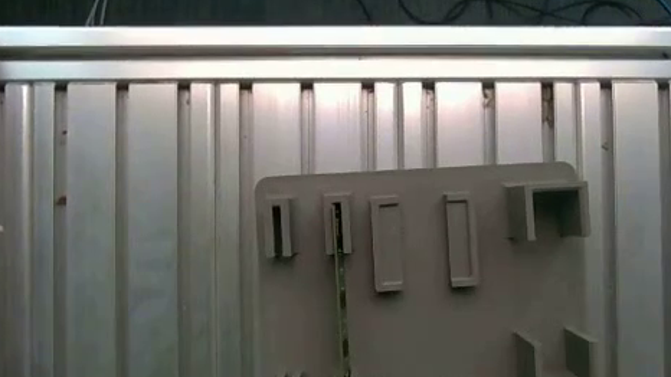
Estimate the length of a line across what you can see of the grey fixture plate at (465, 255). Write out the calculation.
Actual size ~ 19.8 cm
Edge pixels: (264, 346), (581, 332)
Apparent size = sqrt((581 - 264)**2 + (346 - 332)**2) = 317 px
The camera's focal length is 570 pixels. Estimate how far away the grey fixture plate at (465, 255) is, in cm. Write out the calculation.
Depth = focal length * actual size / apparent size = 570 * 19.8 / 317 = 35.6 cm
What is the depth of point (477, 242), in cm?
36.5
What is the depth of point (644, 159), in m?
0.380
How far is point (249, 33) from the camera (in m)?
0.371
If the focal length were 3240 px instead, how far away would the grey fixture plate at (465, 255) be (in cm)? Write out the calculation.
Depth = focal length * actual size / apparent size = 3240 * 19.8 / 317 = 202.4 cm
